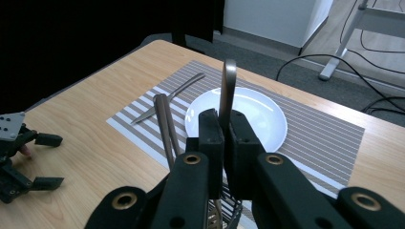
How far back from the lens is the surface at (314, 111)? Close to 1.5 feet.
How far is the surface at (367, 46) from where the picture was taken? 5.7 feet or so.
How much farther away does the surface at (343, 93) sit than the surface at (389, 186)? About 3.5 feet.
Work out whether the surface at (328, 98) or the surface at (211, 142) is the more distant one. The farther one is the surface at (328, 98).
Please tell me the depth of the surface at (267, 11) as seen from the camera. I'd estimate 5.4 feet.
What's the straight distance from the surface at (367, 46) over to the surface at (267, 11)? About 3.0 feet, straight-line.
